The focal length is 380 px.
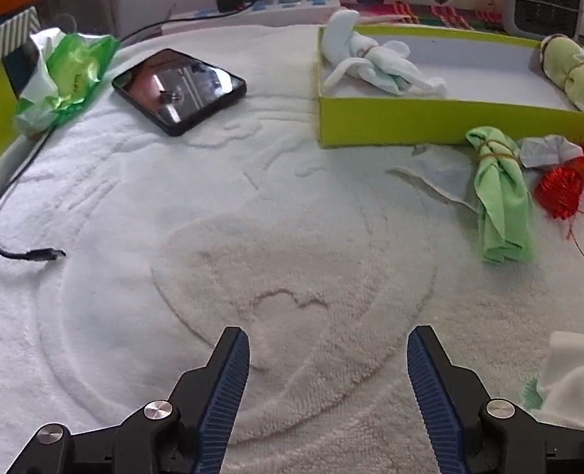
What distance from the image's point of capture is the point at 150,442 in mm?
68

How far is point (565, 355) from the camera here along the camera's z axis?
0.111 metres

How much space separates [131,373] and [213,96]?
0.216 meters

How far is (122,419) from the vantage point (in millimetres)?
137

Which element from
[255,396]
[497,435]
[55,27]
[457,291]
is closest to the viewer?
[497,435]

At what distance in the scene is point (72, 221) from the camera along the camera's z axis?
223 mm

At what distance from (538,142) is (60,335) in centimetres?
28.9

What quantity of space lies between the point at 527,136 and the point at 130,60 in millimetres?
413

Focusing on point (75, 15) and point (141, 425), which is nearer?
point (141, 425)

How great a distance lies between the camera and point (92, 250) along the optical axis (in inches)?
8.03

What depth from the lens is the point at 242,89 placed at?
0.290 metres

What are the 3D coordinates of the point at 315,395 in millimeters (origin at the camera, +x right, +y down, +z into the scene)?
(8, 61, 139)

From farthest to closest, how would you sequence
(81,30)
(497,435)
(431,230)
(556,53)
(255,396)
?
(81,30)
(556,53)
(431,230)
(255,396)
(497,435)

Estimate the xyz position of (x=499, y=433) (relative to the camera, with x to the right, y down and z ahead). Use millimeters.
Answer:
(42, 41, 64)

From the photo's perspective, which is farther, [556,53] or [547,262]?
[556,53]

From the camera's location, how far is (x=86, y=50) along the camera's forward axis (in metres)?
0.353

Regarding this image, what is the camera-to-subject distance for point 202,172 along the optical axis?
0.788ft

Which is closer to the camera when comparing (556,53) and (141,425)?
(141,425)

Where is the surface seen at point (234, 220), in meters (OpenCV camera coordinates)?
(-0.032, -0.009, 0.207)

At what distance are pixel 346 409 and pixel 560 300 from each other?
0.373 ft

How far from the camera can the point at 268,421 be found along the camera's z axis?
0.133 metres

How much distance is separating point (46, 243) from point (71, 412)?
0.391 ft

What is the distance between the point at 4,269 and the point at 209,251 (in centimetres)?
15.2
